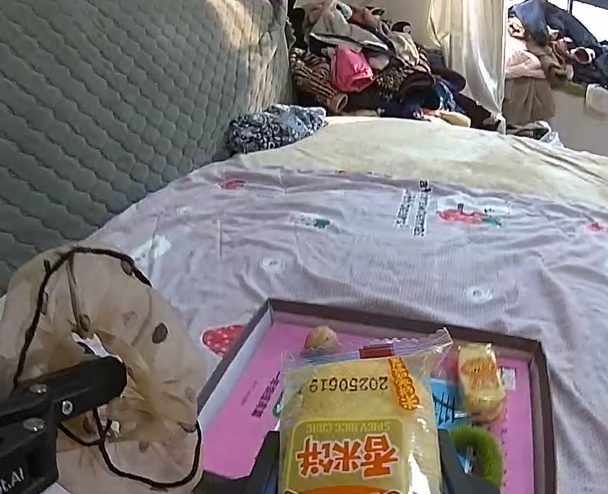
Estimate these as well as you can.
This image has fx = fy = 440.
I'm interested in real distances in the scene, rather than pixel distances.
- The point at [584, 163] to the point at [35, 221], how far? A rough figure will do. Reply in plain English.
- About 1.48 m apart.
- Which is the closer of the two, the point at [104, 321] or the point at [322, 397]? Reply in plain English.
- Closer: the point at [322, 397]
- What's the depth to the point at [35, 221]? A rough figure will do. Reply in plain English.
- 0.70 m.
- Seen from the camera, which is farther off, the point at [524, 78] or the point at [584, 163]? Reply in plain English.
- My answer is the point at [524, 78].
